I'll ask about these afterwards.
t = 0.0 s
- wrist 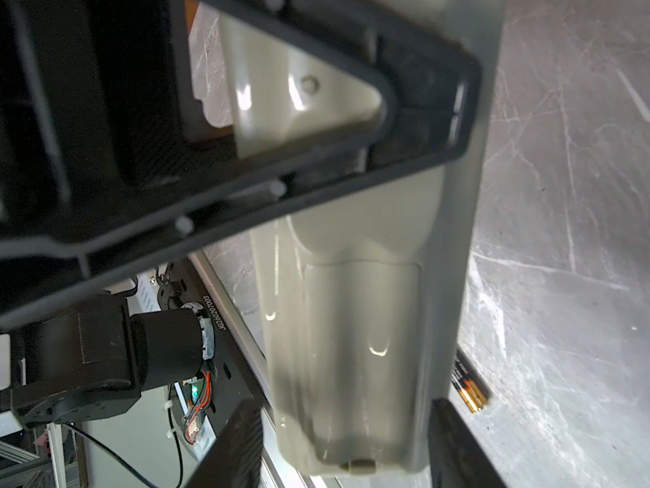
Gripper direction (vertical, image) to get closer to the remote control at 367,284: up.
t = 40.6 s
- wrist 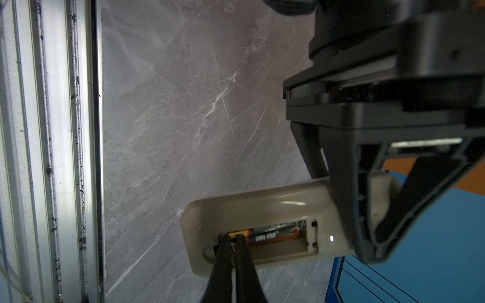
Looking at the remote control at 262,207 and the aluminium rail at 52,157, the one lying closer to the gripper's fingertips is the remote control.
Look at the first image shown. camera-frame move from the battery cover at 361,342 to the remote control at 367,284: 0.0 inches to the right, 0.5 inches up and 0.2 inches back
